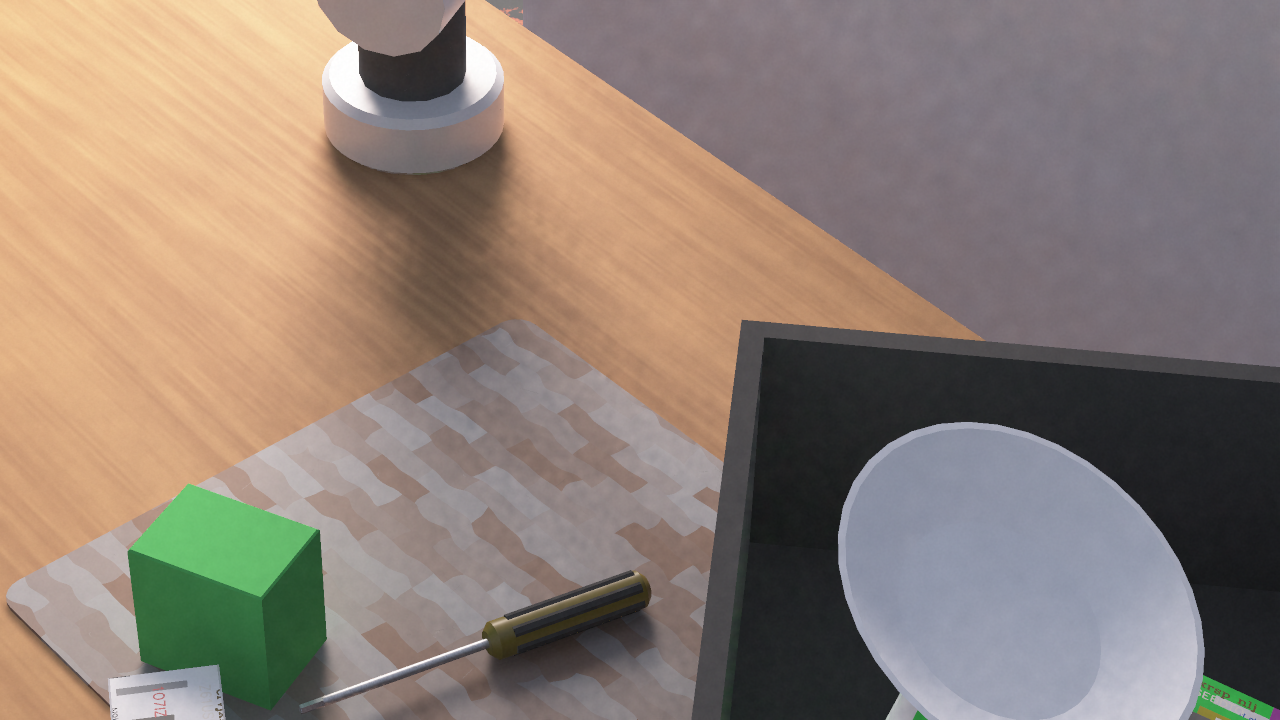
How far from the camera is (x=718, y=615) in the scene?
1.030m

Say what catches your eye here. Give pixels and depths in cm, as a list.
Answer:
- plate (1015, 583): 106.6 cm
- block (229, 593): 111.4 cm

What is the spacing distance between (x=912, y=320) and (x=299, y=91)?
0.367m

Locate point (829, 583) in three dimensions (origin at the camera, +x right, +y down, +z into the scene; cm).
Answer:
(8.2, 9.7, 121.2)

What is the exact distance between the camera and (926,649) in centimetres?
103.2

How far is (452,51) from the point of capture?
142.7 cm

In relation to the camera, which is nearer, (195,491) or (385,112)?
(195,491)

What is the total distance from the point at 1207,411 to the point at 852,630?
0.176m

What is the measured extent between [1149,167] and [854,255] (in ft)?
0.598

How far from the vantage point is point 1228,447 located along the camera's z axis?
3.828ft

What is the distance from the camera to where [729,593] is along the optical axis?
103.9 centimetres

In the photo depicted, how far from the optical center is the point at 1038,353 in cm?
115.3

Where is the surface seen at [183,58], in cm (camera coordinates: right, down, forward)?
(-24.9, -16.5, 152.1)

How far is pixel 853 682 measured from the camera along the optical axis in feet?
3.828

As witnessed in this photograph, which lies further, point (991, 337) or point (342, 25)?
point (991, 337)

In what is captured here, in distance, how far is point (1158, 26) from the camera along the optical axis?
1423 millimetres

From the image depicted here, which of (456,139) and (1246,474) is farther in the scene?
(456,139)

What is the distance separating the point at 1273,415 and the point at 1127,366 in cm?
6.5
